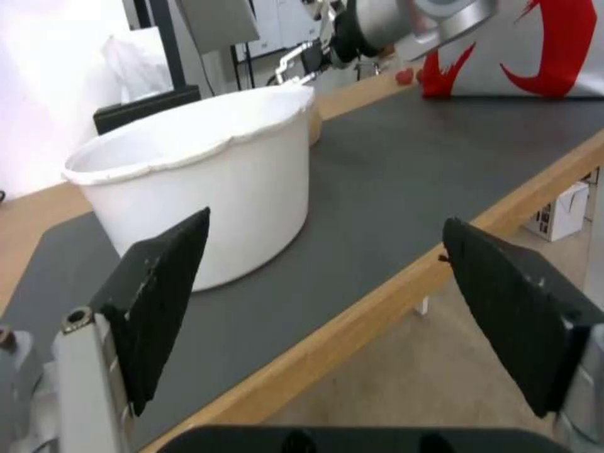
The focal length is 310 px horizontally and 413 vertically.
Q: Tell me the distance between the camera and the surface at (328, 267).
A. 25.0 centimetres
B. 13.6 centimetres
A: A
Q: please estimate depth for the surface at (593, 324)
A. 1.6 centimetres
B. 7.0 centimetres
C. 3.3 centimetres
D. 14.6 centimetres
A: B
Q: Checking: how far is the surface at (143, 73) from my camera right now?
A. 42.5 centimetres
B. 62.3 centimetres
A: B
Q: Guess how far the surface at (460, 263) is from the lens.
A. 10.9 centimetres
B. 7.7 centimetres
A: A
Q: From where this photo was taken, how far away is the surface at (85, 236)?
A. 67.5 centimetres
B. 212.1 centimetres
C. 38.1 centimetres
D. 119.7 centimetres
A: C
